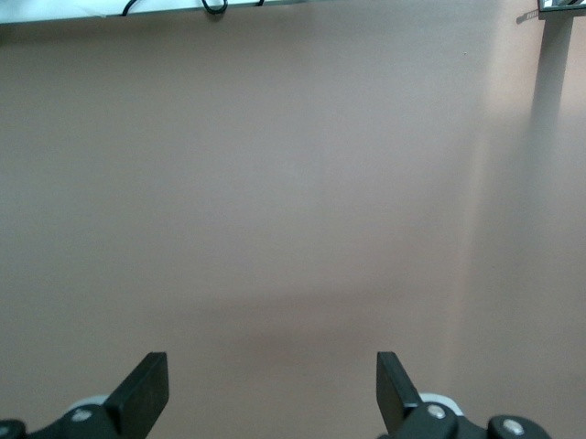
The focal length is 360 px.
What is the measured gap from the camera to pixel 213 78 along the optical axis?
0.578m

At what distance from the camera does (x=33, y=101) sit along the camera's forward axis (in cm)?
58.2

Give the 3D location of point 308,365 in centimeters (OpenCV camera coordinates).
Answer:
(2.1, 23.8, 59.4)

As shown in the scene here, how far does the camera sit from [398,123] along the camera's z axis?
1.895 ft

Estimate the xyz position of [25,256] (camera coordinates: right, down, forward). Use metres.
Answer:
(-0.455, 0.056, 0.591)

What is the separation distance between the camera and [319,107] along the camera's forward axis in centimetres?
57.8

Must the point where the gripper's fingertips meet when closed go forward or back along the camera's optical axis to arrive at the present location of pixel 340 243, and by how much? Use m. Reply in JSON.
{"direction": "forward", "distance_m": 0.422}

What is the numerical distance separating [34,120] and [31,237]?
0.195m

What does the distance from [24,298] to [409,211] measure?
0.662 meters

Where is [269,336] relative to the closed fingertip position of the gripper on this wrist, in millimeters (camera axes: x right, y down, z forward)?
(-33, 126, 428)

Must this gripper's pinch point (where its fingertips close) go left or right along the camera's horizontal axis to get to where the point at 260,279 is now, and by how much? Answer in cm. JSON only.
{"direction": "left", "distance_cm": 4.8}

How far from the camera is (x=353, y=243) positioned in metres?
0.586

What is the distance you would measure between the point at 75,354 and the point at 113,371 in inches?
2.77

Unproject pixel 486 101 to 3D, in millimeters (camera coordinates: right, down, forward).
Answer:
(311, -200, 574)

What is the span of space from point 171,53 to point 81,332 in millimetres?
491

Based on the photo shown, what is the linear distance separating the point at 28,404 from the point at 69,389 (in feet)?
0.239

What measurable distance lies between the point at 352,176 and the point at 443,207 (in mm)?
158

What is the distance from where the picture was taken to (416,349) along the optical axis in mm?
590

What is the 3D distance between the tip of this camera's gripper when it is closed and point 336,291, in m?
0.435

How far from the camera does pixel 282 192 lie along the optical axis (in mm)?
584

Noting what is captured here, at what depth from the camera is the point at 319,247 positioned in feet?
1.925

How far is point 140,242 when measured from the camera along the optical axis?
58.9 cm
